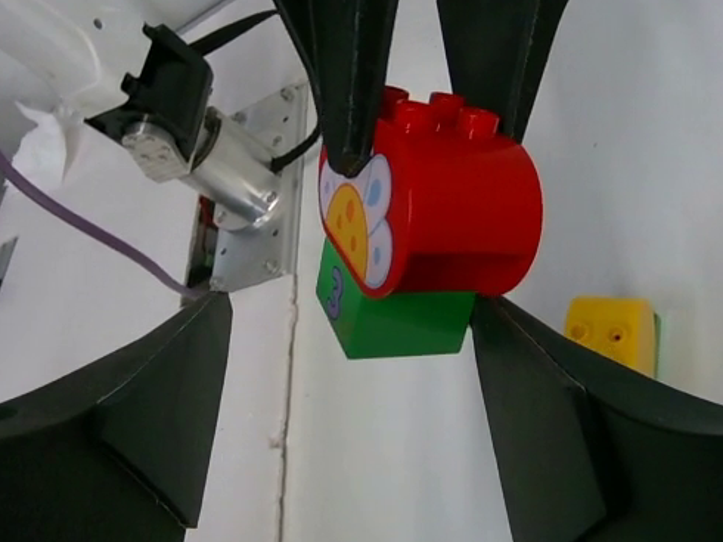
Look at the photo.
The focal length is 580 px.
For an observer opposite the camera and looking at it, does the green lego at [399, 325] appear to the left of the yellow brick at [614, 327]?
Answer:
No
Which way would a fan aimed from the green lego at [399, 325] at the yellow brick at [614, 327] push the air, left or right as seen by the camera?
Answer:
Right
